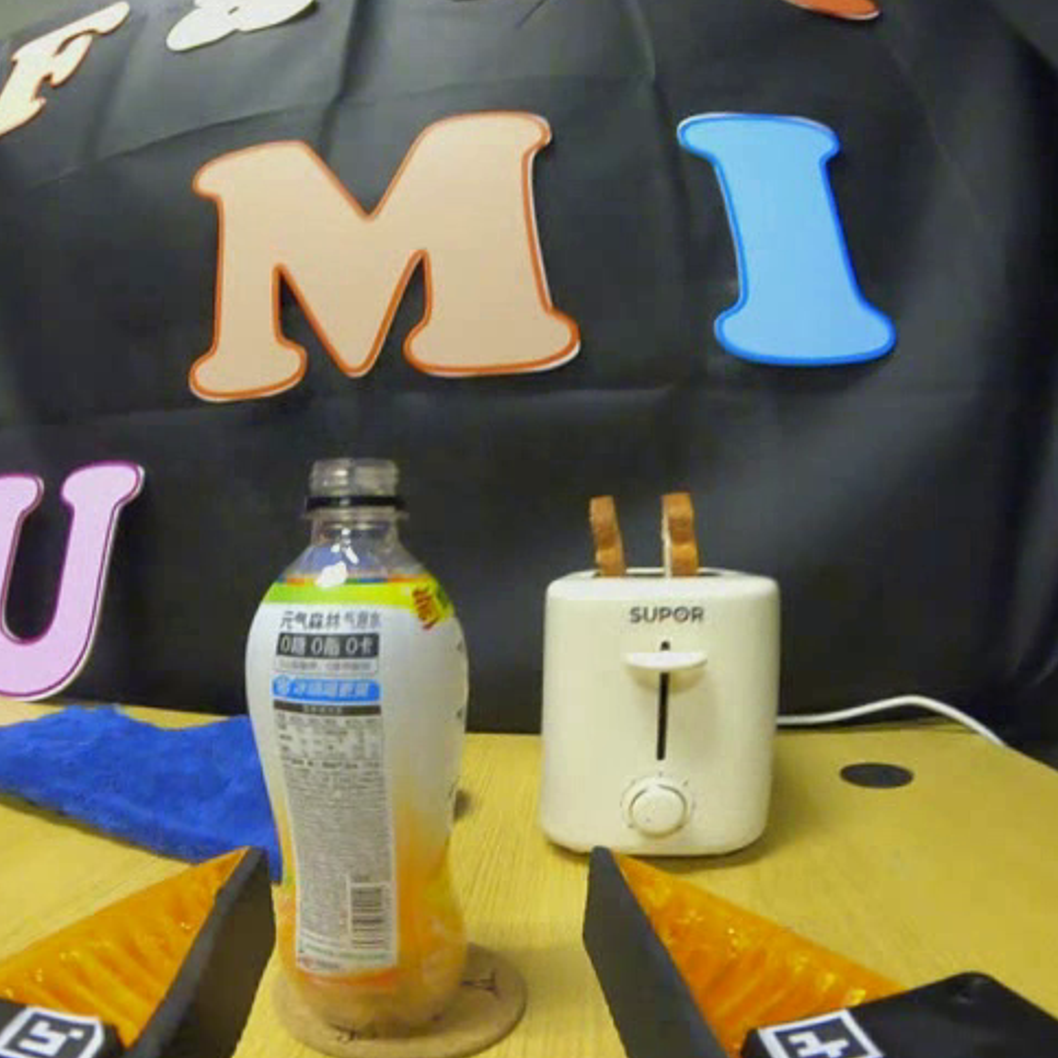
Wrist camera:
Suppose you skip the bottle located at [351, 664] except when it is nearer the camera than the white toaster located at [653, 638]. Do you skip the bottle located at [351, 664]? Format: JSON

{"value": "no"}

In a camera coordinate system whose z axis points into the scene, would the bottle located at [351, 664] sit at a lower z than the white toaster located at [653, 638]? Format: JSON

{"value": "yes"}

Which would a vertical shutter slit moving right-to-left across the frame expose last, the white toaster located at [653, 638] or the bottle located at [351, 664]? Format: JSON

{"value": "the bottle"}

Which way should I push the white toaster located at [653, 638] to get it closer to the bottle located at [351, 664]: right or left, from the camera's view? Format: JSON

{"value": "left"}

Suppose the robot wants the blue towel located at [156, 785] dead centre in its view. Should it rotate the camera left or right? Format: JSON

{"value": "left"}

